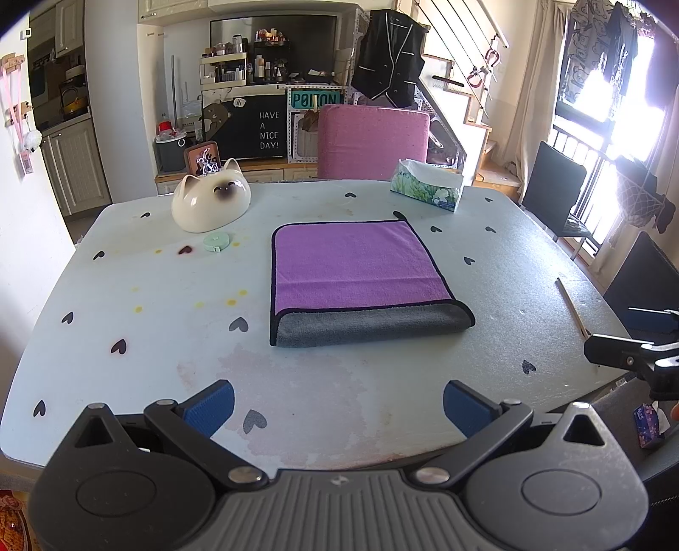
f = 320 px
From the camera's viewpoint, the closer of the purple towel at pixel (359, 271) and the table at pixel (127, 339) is the table.
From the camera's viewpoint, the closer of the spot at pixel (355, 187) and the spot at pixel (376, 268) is the spot at pixel (376, 268).
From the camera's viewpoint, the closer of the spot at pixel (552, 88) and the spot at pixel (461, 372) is the spot at pixel (461, 372).
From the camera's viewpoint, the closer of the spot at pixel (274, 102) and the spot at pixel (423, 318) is the spot at pixel (423, 318).
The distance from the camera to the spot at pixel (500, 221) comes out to 71.8 cm.
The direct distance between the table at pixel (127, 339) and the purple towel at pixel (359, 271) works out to 38.2 cm.
